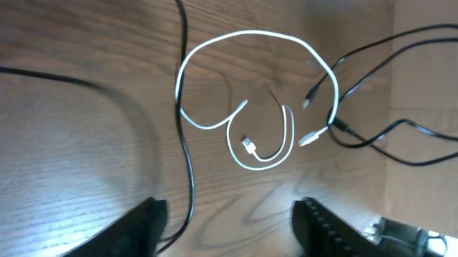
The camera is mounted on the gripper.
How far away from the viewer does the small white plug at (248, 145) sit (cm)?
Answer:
37.2 centimeters.
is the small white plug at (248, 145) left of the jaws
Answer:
No.
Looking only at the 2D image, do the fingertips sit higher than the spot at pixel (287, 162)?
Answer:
No.
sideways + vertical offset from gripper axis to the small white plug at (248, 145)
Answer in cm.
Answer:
Right 2.9 centimeters; down 11.5 centimeters.
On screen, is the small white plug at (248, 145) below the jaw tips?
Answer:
No.
